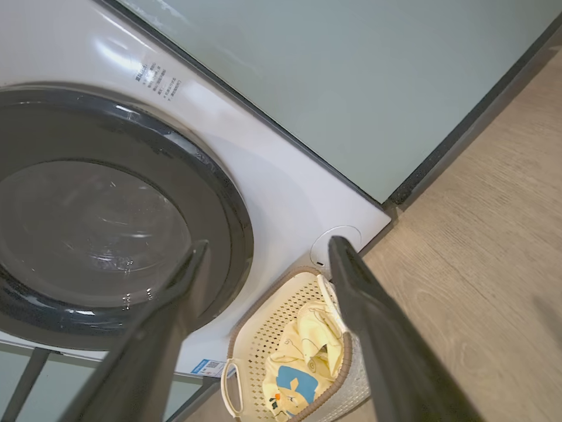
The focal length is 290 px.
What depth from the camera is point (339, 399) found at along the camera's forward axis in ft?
1.350

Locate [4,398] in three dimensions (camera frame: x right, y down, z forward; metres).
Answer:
(-0.609, 0.415, 0.571)

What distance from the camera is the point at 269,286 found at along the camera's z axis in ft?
1.938

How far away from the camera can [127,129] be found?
0.319 m

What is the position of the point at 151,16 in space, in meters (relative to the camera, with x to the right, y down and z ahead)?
(-0.141, -0.212, 0.299)

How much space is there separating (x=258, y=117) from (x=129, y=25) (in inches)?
7.07

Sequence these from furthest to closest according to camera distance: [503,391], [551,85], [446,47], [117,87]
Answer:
[551,85] > [446,47] > [503,391] > [117,87]

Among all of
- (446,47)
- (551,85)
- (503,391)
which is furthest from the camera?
(551,85)

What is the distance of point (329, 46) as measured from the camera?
1.221 feet

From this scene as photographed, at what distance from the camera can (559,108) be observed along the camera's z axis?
18.63 inches

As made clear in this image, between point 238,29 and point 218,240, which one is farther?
point 218,240

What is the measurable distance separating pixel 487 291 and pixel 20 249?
0.719 metres

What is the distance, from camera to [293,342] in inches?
21.30

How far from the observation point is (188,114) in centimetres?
36.4

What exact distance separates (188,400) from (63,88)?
805 mm

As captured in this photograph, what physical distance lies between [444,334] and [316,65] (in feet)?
1.455

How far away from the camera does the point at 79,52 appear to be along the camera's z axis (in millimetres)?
296

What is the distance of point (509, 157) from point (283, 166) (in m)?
0.399

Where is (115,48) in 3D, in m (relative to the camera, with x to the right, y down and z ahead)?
(-0.184, -0.180, 0.304)

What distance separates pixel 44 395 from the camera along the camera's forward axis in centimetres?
59.7

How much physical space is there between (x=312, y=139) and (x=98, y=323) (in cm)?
49.9

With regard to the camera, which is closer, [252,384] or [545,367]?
[545,367]
